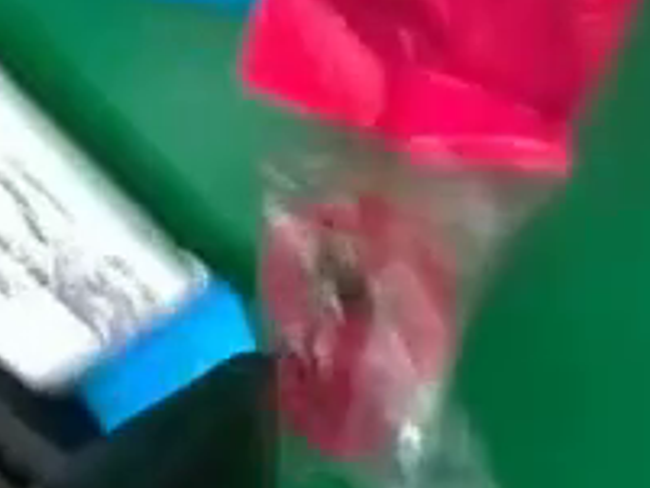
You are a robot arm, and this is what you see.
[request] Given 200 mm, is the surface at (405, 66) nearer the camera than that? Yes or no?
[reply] yes
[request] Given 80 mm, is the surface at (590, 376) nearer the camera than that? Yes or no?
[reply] no
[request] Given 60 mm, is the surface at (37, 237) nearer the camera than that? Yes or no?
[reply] no
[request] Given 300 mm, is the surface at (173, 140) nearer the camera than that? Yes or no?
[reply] yes
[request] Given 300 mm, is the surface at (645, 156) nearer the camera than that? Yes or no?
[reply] yes
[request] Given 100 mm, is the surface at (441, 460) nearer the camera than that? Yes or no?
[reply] no
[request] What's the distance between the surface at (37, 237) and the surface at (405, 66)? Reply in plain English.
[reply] The distance is about 64 mm.
